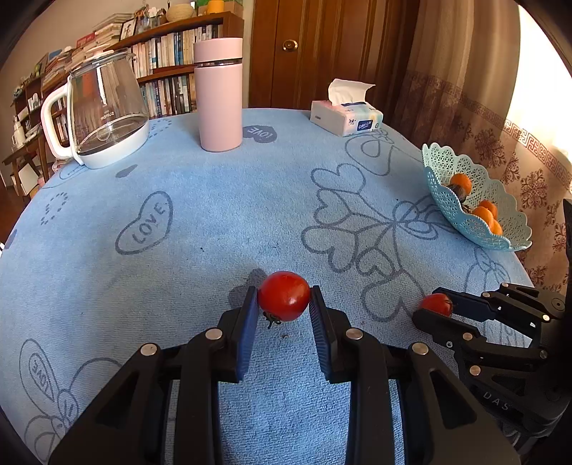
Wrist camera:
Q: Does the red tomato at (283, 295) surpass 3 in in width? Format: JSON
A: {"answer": false}
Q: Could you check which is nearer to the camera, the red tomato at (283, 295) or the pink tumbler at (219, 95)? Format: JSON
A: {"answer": "red tomato"}
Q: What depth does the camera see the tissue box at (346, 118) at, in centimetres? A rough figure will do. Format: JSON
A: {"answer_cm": 33}
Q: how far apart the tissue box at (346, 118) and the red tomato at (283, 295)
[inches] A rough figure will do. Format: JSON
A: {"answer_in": 13}
